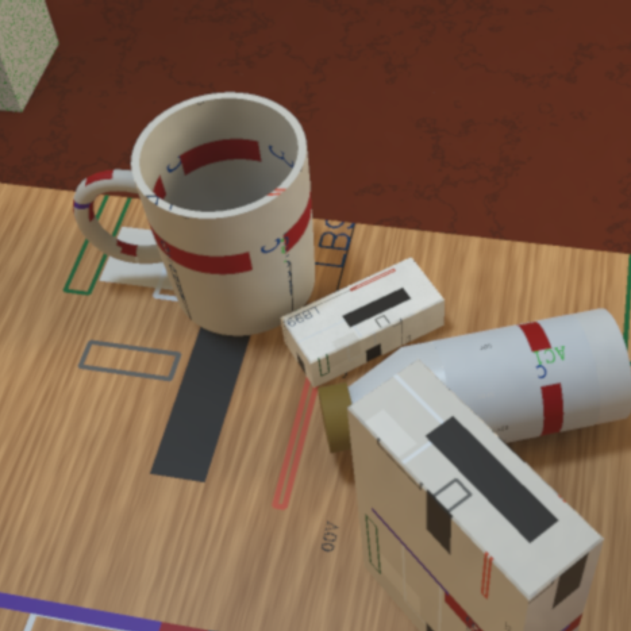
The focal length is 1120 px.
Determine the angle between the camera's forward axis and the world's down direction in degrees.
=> 37°.
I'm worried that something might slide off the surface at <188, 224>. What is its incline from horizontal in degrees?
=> 89°.
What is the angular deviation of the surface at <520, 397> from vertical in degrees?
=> 43°.
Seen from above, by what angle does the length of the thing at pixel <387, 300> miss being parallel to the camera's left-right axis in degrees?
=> 28°.
